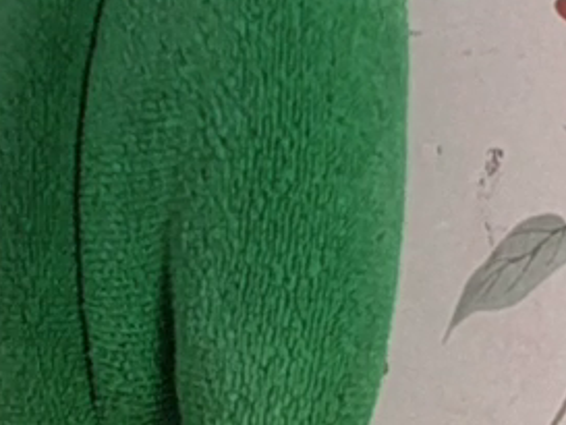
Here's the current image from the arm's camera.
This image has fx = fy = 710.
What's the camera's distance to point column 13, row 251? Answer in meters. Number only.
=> 0.096
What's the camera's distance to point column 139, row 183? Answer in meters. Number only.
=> 0.083
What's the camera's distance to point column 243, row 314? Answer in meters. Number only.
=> 0.077
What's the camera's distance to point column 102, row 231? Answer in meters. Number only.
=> 0.085
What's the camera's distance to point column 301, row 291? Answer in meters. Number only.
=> 0.078
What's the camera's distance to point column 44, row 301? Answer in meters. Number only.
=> 0.094
